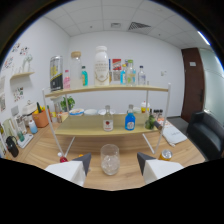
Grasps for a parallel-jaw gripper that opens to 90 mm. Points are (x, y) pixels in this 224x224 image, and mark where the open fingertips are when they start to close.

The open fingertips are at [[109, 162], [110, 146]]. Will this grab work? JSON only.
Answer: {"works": false, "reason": "blocked"}

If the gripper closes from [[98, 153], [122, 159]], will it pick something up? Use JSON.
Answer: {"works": true}

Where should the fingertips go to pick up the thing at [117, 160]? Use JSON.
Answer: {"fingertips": [[98, 155], [121, 154]]}

